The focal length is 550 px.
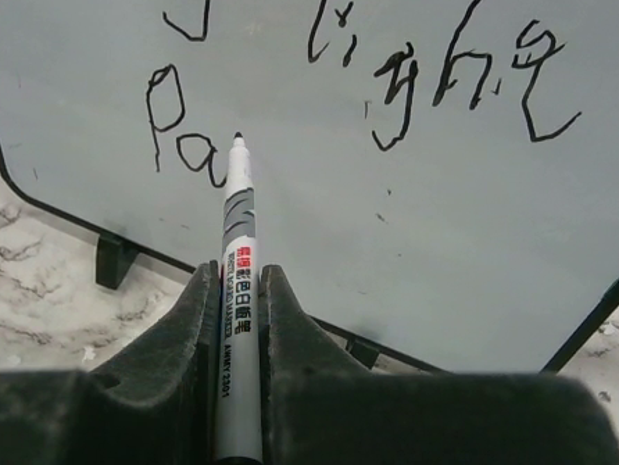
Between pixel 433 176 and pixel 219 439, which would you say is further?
pixel 433 176

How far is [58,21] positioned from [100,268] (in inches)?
5.16

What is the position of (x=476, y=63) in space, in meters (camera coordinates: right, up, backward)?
(0.051, 0.052, -0.167)

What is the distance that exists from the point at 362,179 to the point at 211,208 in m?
0.08

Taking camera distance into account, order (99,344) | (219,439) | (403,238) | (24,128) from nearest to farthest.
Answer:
(219,439)
(403,238)
(24,128)
(99,344)

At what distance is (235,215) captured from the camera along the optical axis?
15.9cm

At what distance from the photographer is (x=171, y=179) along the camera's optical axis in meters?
0.25

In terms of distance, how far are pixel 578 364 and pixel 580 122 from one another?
0.17 m

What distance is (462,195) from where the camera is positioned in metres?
0.20

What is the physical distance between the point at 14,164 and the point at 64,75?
0.270 feet

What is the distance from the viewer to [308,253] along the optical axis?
0.24 metres

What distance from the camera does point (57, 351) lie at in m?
0.28

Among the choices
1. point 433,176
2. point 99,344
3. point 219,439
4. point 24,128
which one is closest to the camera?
point 219,439

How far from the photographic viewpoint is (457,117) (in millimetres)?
180

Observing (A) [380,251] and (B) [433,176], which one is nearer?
(B) [433,176]

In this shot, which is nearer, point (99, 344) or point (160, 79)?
point (160, 79)

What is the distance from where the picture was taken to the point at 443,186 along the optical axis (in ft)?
0.65

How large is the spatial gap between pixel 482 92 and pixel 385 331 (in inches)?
5.01

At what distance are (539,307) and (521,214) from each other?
0.05 metres

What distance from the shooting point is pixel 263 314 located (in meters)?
0.11

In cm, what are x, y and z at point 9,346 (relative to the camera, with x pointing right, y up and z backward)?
(-16.1, -6.1, -28.1)

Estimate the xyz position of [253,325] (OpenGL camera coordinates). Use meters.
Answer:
(-0.013, -0.020, -0.120)

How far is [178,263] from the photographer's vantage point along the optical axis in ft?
0.94
